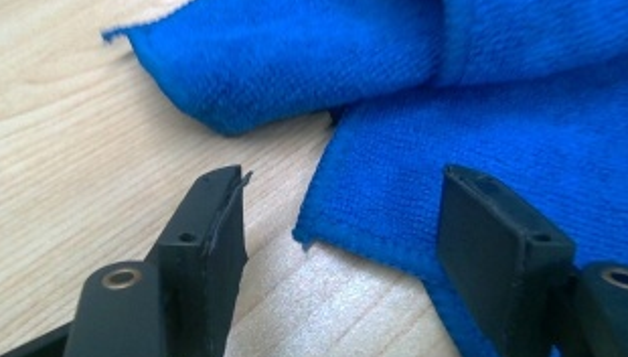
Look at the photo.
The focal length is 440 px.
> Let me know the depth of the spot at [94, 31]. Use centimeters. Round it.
16 cm
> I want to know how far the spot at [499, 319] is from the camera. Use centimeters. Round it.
7 cm
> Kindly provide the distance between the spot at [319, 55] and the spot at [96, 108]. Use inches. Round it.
3 in
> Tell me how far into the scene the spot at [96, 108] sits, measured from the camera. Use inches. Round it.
6 in
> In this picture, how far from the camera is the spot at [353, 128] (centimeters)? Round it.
13 cm
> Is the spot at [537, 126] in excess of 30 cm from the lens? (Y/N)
N
